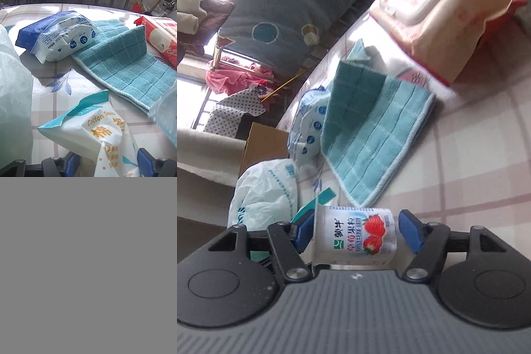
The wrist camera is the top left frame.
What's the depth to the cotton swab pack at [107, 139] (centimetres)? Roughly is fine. 12 centimeters
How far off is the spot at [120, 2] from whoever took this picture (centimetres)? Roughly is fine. 143 centimeters
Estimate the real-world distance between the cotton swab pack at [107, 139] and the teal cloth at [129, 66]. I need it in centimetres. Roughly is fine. 17 centimeters
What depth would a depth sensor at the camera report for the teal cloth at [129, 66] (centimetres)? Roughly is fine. 26 centimeters
